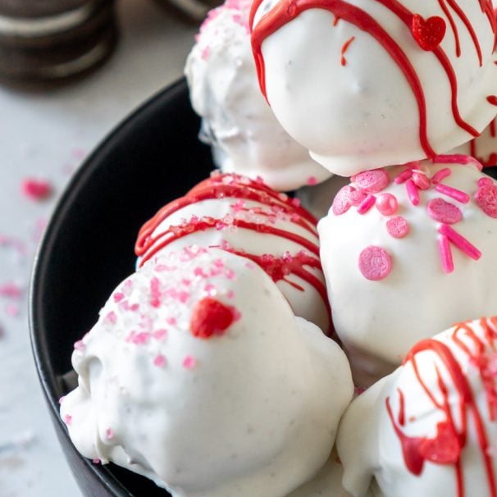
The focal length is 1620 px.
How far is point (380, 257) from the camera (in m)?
0.238
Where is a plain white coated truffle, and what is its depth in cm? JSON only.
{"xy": [207, 384], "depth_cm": 21.7}
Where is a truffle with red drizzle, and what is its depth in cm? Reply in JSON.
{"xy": [378, 45], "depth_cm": 23.1}
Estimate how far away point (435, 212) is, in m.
0.239
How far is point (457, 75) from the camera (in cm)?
23.7
